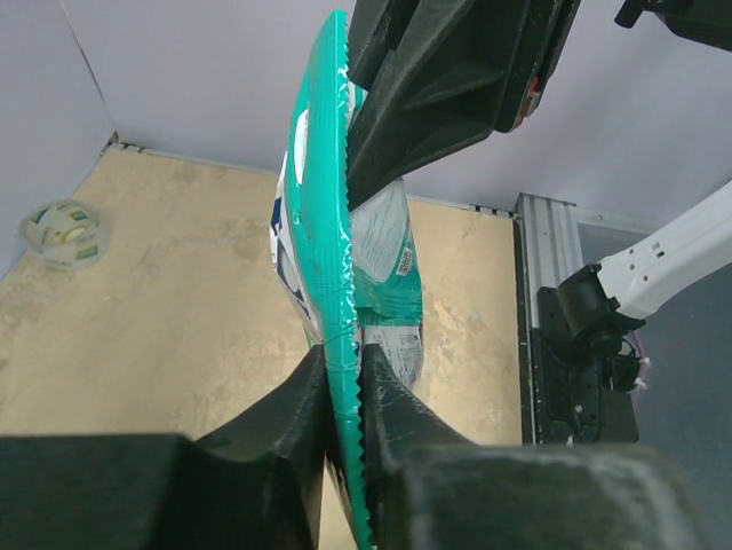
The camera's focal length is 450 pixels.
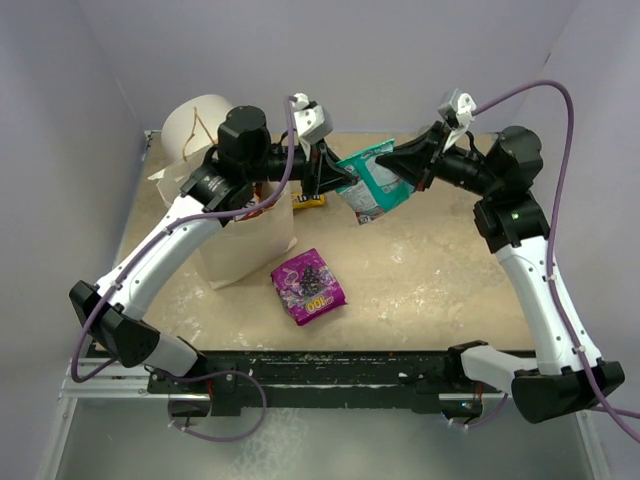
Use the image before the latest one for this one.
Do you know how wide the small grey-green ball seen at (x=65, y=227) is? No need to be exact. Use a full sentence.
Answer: A gripper closing on the small grey-green ball seen at (x=65, y=227) needs an opening of about 9 cm.
